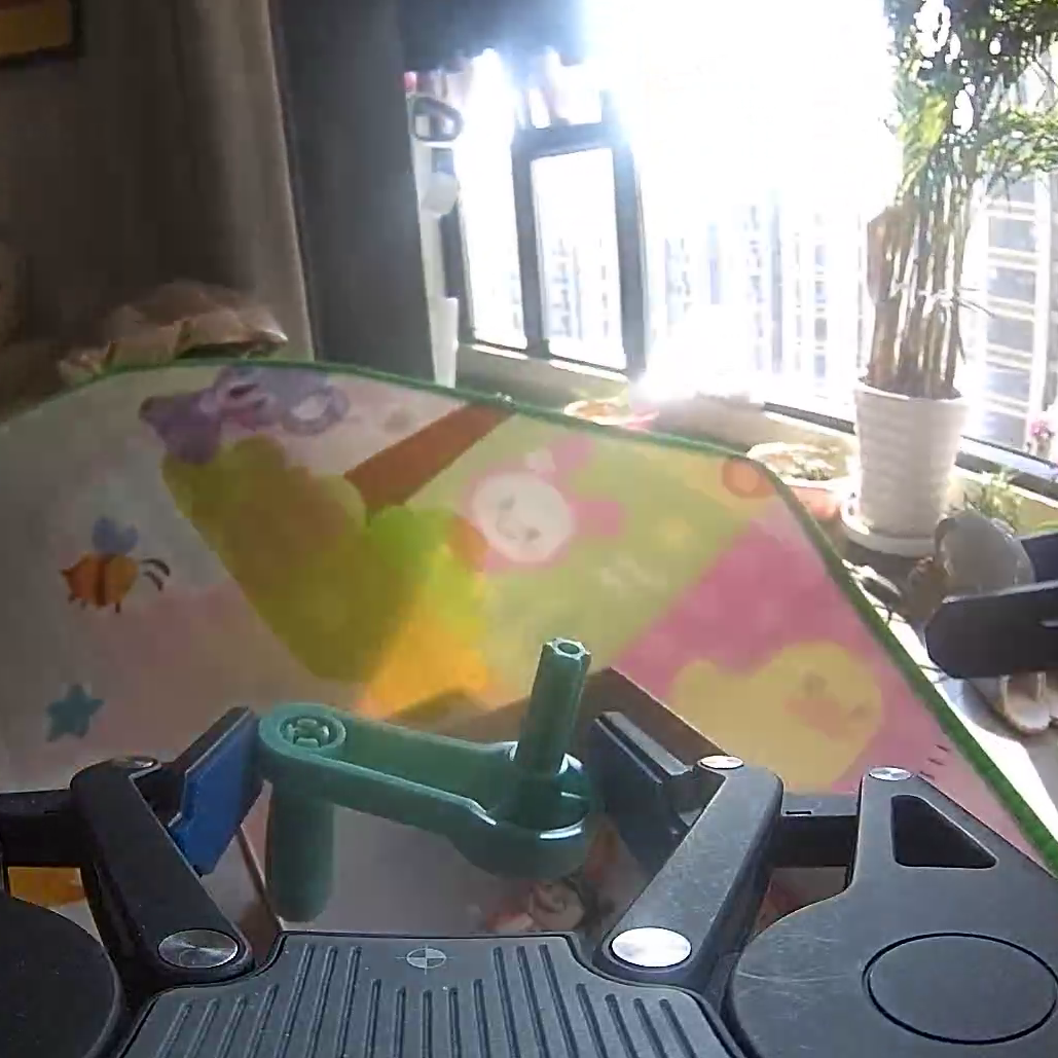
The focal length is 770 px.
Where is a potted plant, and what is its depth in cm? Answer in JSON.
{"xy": [909, 467], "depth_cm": 153.4}
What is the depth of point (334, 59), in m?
1.022
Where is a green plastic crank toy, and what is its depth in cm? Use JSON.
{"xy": [421, 780], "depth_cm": 11.9}
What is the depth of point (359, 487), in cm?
54.4
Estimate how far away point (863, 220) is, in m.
1.562
